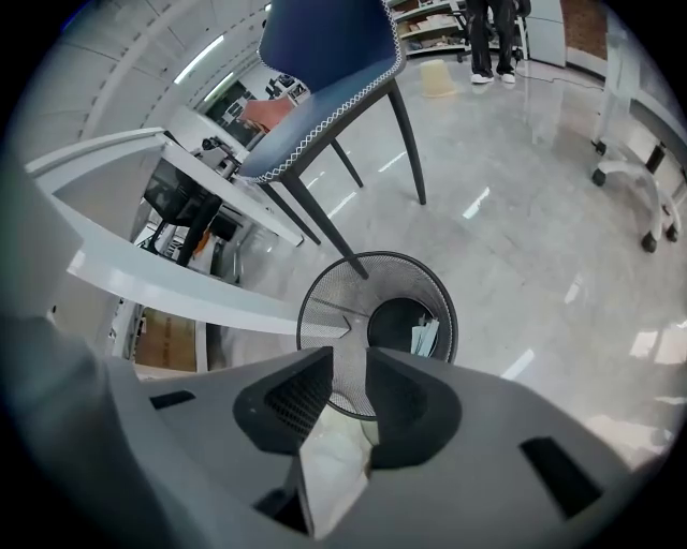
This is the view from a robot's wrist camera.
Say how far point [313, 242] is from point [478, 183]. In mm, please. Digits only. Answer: 722
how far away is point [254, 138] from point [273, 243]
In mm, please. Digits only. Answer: 7368
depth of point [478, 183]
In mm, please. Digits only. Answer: 441
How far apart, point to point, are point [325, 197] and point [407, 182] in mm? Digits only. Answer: 438
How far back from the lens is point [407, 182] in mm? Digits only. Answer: 595
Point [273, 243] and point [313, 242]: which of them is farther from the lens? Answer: point [273, 243]
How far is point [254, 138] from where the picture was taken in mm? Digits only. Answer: 5017
